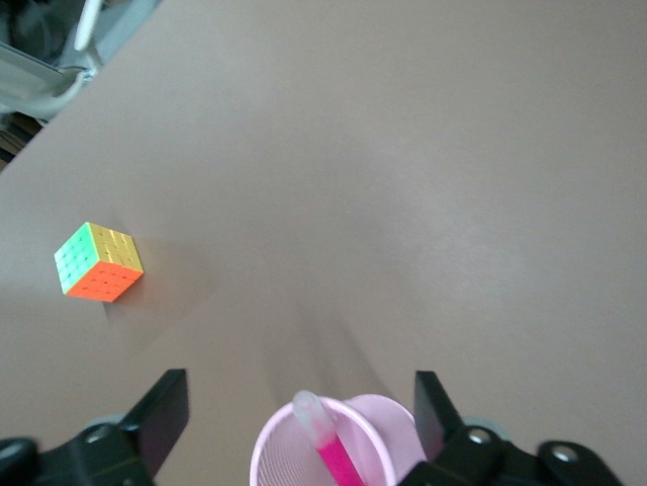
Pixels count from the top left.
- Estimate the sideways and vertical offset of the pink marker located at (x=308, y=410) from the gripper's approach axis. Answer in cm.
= 0.1 to the right, 3.3 down
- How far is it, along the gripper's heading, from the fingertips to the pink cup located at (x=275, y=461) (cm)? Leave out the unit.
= 7.7
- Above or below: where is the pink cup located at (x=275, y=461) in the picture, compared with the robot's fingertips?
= below
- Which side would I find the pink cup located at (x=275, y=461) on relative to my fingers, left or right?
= left
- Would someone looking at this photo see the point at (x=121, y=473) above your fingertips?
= no
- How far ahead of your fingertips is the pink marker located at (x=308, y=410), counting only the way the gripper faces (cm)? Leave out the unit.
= 5.1
